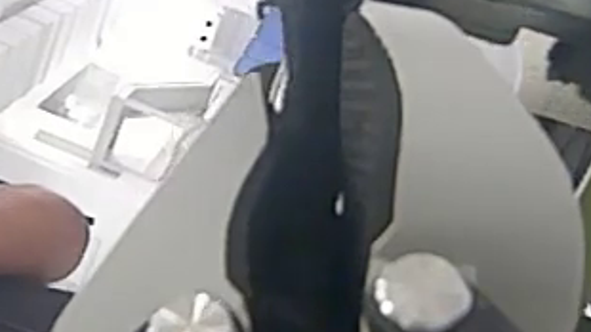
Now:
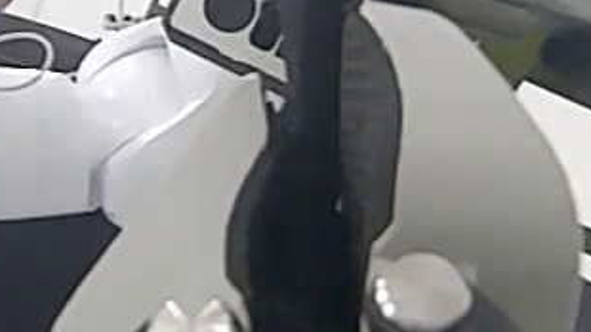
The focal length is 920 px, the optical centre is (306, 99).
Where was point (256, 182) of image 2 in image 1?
on the gripper
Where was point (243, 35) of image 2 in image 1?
hidden
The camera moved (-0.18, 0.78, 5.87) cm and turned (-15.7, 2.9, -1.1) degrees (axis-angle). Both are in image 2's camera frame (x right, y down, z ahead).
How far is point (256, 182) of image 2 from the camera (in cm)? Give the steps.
In image 1: it moves with the camera, so can't triangulate
Depth: about 10.9 cm
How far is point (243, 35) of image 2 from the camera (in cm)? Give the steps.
In image 1: hidden, so can't triangulate
Depth: about 32.0 cm
